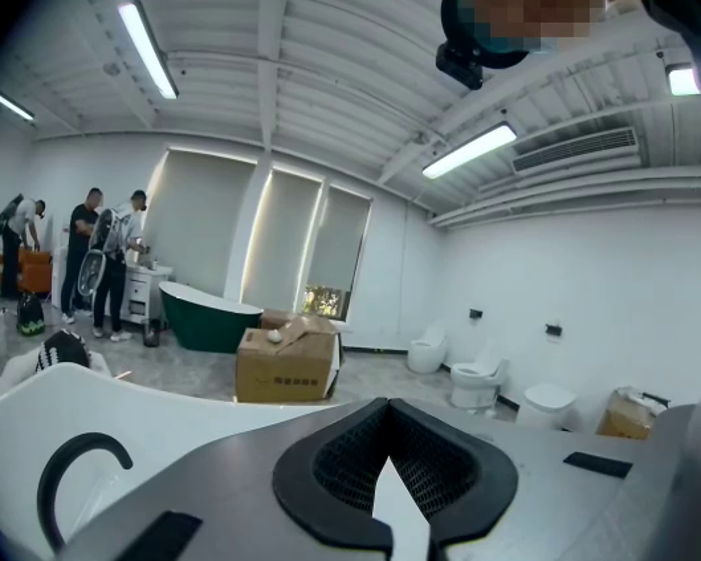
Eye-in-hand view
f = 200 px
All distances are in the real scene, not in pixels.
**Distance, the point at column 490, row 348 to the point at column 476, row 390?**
distance from the point at column 490, row 348 to the point at column 476, row 390 is roughly 0.53 m

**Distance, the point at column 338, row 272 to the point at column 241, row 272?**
distance from the point at column 338, row 272 to the point at column 241, row 272 is roughly 1.37 m

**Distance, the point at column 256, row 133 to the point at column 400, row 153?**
distance from the point at column 256, row 133 to the point at column 400, row 153 is roughly 1.90 m

